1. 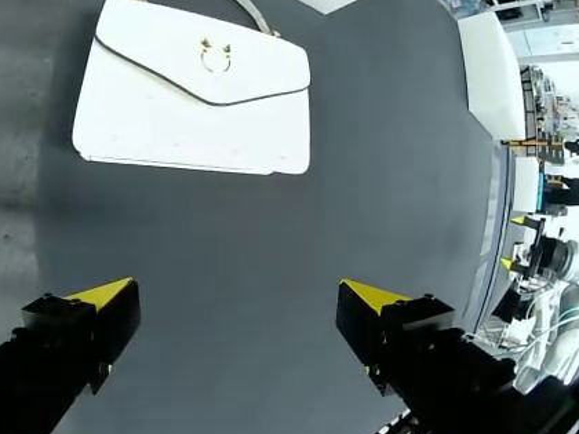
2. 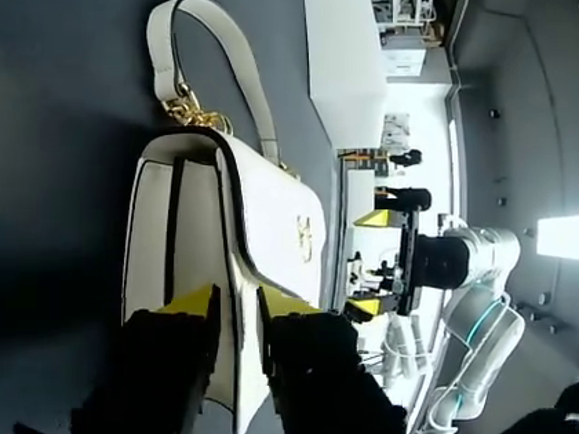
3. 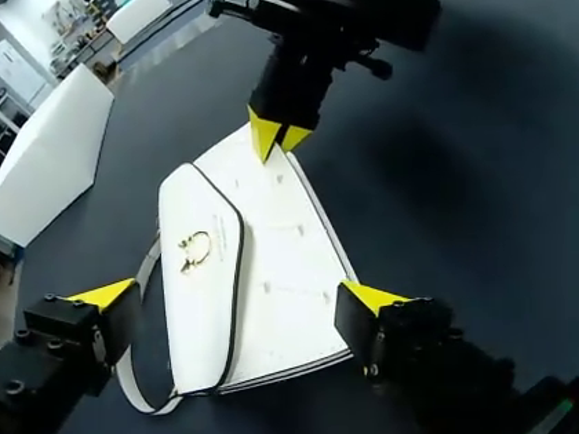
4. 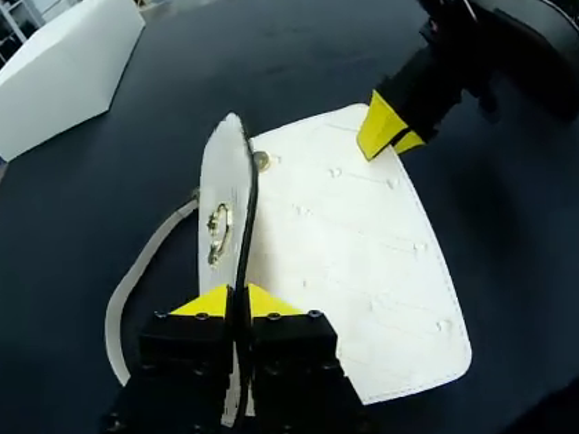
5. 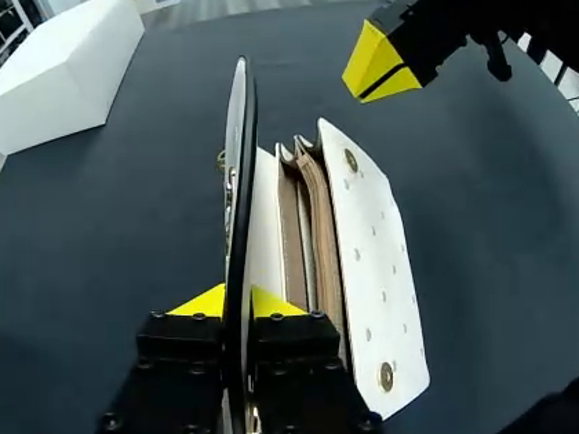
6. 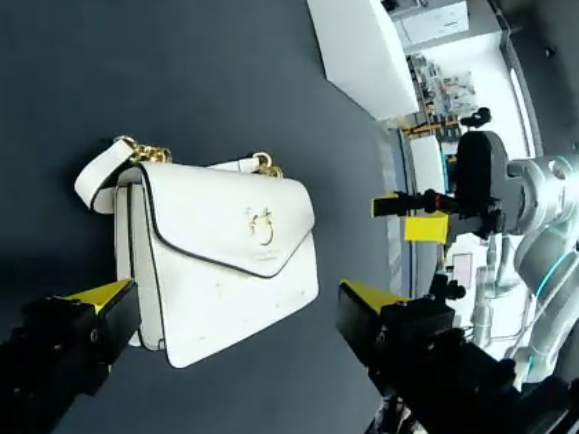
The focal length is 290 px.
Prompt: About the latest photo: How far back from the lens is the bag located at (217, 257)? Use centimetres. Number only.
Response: 19.8

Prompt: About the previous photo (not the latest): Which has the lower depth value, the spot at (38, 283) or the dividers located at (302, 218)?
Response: dividers located at (302, 218)

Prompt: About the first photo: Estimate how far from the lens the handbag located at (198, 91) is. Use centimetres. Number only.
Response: 19.2

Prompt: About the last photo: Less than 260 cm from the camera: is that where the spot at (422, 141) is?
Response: yes

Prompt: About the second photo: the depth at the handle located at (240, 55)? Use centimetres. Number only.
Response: 20.7

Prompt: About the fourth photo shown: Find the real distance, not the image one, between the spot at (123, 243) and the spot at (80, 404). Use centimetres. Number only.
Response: 17.4

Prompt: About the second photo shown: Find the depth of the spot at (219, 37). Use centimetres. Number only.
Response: 18.7

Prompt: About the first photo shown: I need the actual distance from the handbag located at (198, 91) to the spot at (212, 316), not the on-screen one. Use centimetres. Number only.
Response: 23.4

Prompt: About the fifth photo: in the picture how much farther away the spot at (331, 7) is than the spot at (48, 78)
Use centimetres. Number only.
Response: 28.1

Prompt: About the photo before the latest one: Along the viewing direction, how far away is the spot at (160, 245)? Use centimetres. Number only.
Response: 31.4

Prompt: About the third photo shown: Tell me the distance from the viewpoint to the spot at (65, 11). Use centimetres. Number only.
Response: 281.1

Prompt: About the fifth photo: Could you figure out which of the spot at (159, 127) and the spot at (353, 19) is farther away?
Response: spot at (353, 19)

